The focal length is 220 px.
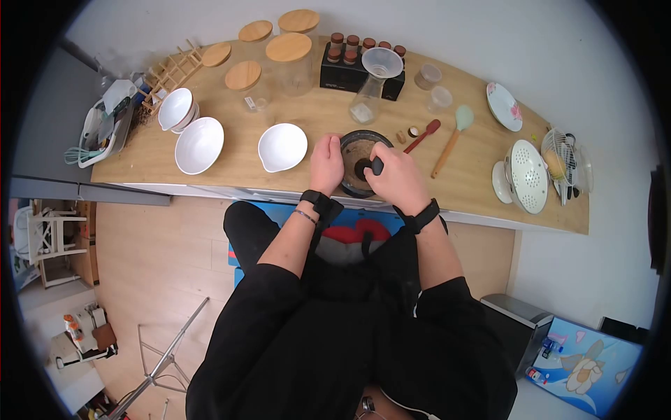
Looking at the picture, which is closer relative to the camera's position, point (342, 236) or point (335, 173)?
point (335, 173)

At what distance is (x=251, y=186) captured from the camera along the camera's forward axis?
491mm

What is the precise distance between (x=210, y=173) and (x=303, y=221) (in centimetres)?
31.9

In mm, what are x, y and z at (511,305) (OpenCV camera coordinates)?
(1530, 754, 1313)

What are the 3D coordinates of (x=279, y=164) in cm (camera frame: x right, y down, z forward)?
(-12.7, -12.1, 44.7)

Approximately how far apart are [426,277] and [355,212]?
0.760 meters

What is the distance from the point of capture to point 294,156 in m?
0.449

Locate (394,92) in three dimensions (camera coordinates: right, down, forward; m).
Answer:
(0.150, -0.338, 0.483)

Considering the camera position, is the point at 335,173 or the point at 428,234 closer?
the point at 428,234

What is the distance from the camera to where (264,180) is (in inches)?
19.30

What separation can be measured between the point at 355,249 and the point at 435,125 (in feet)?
1.397

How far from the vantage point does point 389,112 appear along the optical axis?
514 mm

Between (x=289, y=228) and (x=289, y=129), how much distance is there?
235 millimetres

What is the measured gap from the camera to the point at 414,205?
32.1 cm

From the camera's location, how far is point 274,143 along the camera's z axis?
44.7 centimetres

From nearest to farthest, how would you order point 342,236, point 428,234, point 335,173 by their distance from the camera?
point 428,234
point 335,173
point 342,236

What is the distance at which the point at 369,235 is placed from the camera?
2.101 feet

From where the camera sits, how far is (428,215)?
318mm

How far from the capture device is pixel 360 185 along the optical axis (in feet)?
1.420

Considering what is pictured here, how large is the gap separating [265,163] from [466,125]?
1.933 feet

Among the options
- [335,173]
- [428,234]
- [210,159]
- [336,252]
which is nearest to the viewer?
[428,234]

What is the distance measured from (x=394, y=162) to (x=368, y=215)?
80.3 cm

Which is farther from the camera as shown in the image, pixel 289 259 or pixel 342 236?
pixel 342 236
